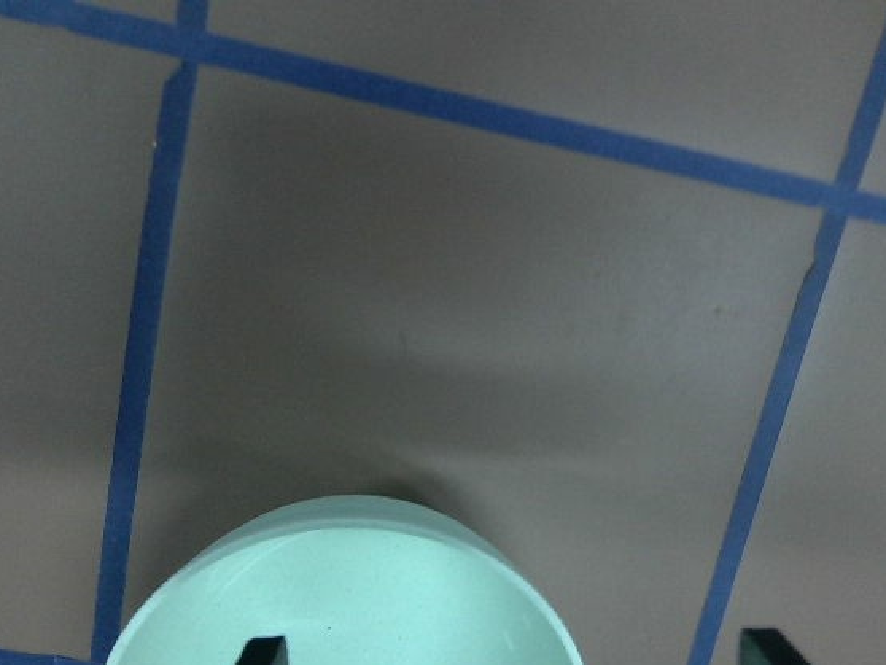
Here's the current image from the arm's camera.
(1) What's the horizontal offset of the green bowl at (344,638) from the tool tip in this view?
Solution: It's 5.2 centimeters to the left.
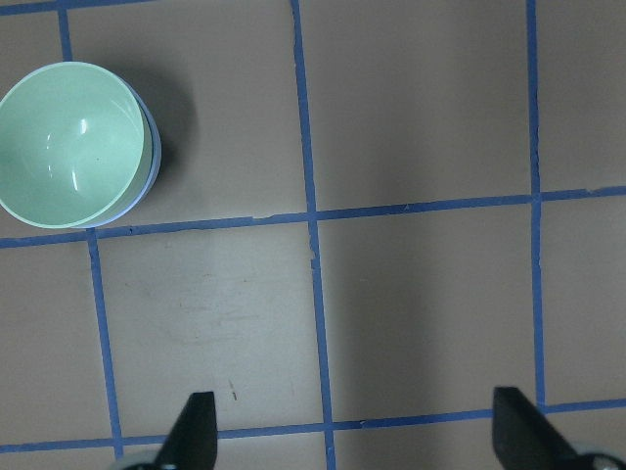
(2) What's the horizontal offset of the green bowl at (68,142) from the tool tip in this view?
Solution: It's 26.9 centimeters to the left.
